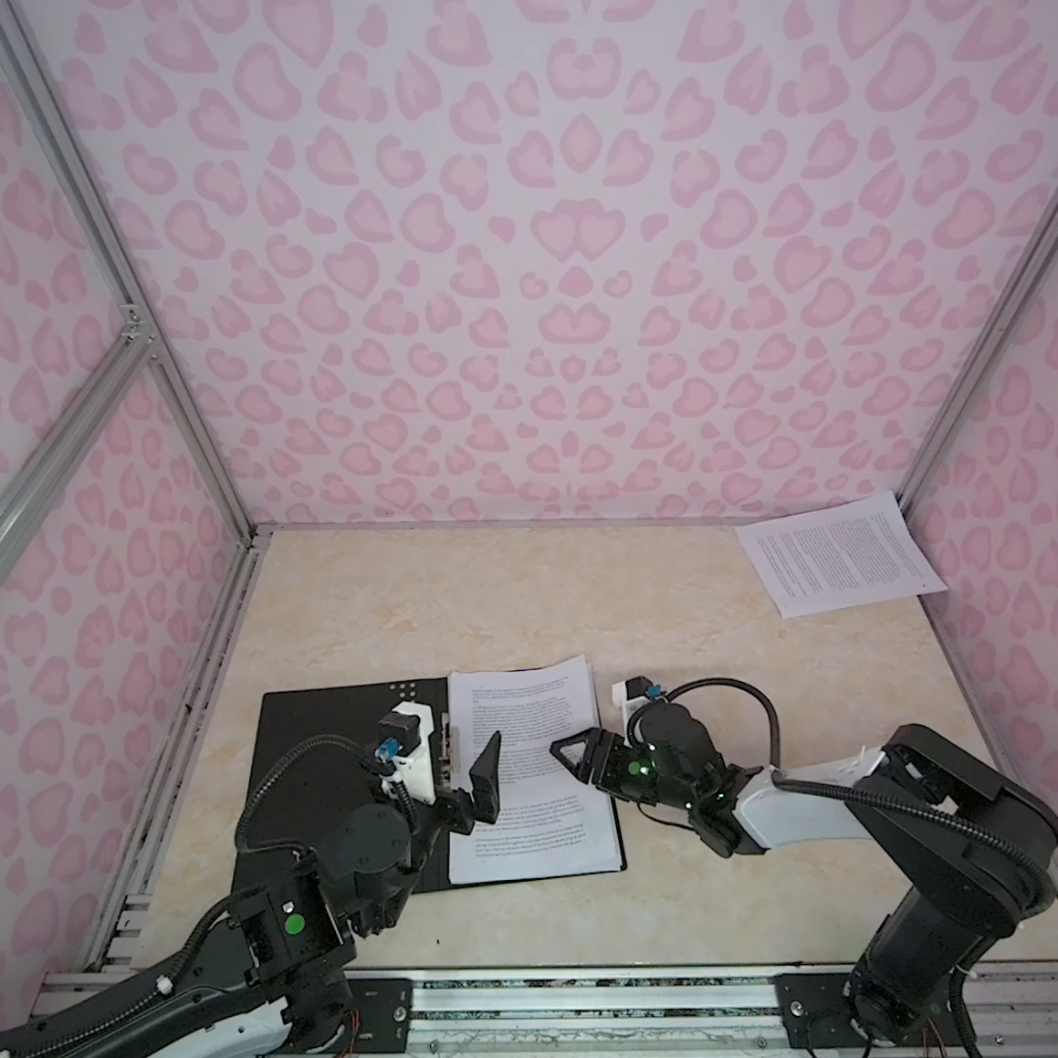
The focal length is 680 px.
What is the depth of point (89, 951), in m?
0.842
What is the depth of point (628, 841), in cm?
87.0
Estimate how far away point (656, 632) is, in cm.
108.8
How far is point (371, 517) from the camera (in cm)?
126.2
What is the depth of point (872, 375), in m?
1.048
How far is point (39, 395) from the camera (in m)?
0.783
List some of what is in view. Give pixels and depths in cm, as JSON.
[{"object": "aluminium base rail", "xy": [1010, 1009], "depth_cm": 76.2}]
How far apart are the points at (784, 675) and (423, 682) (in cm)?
54.9
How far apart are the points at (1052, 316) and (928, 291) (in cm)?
15.3
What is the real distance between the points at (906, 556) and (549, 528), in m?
0.627
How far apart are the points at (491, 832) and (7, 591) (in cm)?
62.1
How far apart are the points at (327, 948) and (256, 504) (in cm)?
87.8
